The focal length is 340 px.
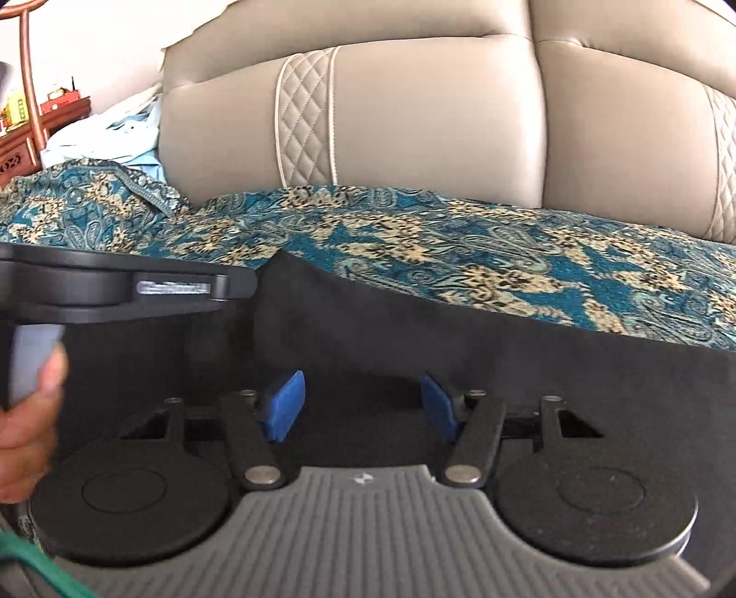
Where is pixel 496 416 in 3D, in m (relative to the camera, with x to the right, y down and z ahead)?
(0.033, 0.031, 0.077)

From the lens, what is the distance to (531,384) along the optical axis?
0.437ft

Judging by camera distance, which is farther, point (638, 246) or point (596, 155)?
point (596, 155)

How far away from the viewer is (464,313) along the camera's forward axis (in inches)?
7.02

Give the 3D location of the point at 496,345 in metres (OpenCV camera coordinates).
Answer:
(0.065, 0.026, 0.159)

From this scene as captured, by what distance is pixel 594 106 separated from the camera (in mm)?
330

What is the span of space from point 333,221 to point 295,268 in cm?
14.6

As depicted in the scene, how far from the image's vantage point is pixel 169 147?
0.529 metres

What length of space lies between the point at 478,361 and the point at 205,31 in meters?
0.678

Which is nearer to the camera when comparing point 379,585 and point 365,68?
point 379,585

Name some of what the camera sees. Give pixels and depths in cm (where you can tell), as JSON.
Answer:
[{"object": "pants", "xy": [414, 331], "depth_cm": 17.3}, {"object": "red-brown wooden cabinet", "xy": [27, 137]}]

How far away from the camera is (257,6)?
15.71 inches

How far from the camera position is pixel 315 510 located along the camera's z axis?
47mm

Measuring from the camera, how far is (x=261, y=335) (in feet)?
0.568

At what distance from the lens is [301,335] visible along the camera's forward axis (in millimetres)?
172

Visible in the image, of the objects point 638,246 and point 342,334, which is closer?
point 342,334

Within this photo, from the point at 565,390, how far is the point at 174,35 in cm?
78.7

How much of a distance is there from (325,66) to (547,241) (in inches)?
14.59
